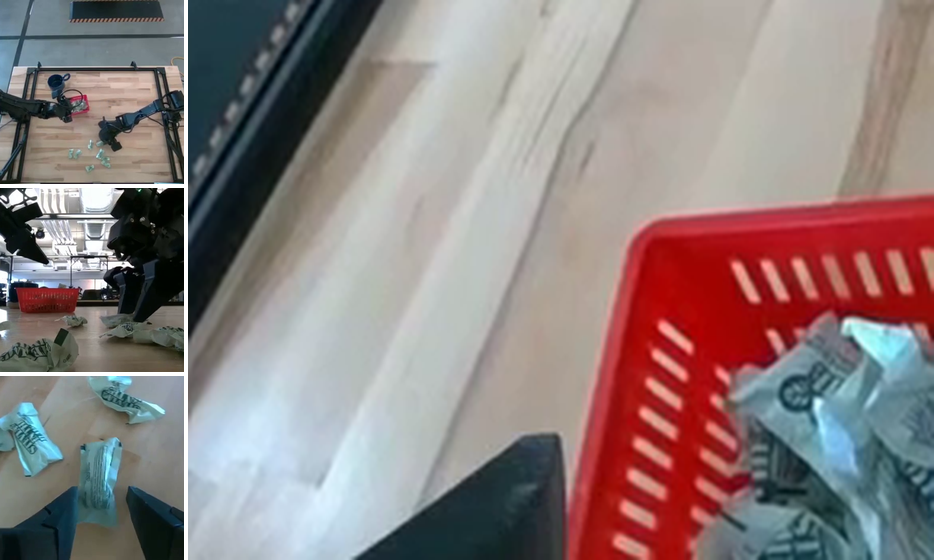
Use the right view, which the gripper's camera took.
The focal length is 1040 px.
Give me the range from the camera to pixel [337, 33].

43.2 centimetres.

From where the camera sits, does pixel [599, 542] lie nearer than pixel [224, 94]?

Yes.

Pixel [257, 398] is how far from the camera?

35.6 centimetres.

Has pixel [913, 190] got more than 11 centimetres of space between it and the camera?

Yes.

Now determine: pixel [932, 254] or pixel [535, 212], which is farther from the camera?

Pixel [535, 212].

Judging from the image, how far is pixel [932, 254] from pixel [257, 398]?

23.6 centimetres.

